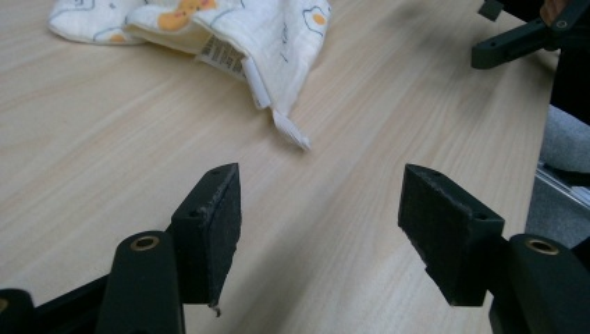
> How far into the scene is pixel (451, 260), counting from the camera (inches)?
2.9 in.
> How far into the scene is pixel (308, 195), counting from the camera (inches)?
6.5 in.
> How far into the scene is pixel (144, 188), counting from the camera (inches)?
5.8 in.
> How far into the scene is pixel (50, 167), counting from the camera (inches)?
5.6 in.
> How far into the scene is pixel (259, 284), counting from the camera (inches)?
5.3 in.
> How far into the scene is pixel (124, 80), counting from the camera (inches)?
7.0 in.
